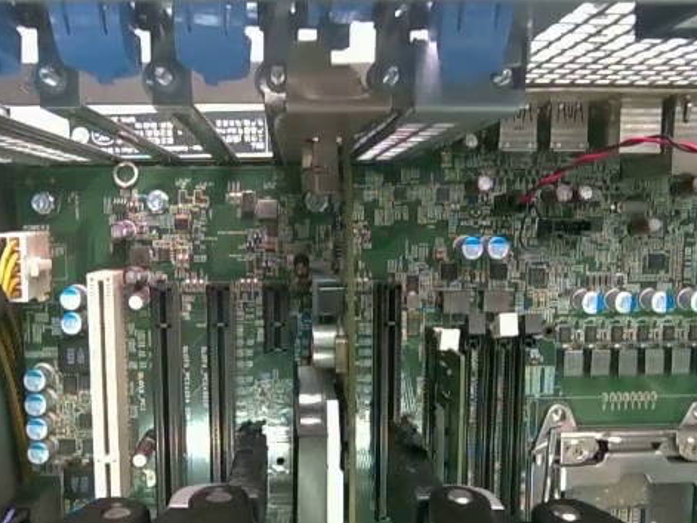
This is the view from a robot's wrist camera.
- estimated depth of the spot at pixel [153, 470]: 21.4 centimeters
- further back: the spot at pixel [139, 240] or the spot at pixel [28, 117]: The spot at pixel [139, 240]
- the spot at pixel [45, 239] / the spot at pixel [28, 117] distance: 9.0 centimeters
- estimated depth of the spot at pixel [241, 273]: 21.4 centimeters
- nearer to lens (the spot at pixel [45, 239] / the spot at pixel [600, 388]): The spot at pixel [45, 239]
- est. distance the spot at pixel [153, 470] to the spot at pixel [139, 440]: 1.3 centimeters
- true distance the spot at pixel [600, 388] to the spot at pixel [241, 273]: 14.4 centimeters
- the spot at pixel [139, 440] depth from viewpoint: 21.3 centimeters
